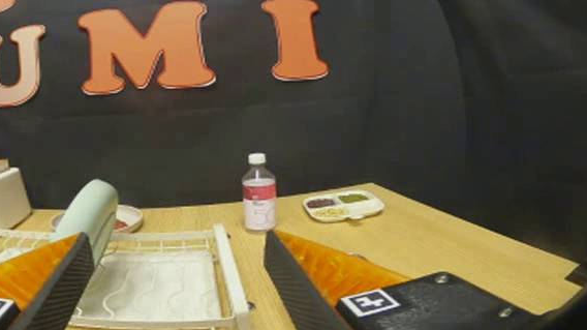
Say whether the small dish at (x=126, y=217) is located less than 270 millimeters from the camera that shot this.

no

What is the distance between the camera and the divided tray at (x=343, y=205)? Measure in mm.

around 733 millimeters

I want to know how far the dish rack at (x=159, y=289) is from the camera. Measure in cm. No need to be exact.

around 42 centimeters

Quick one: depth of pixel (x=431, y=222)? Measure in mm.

around 621 millimeters

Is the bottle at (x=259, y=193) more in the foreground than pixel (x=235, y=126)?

yes

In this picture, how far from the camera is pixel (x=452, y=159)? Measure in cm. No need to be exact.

around 103 centimeters

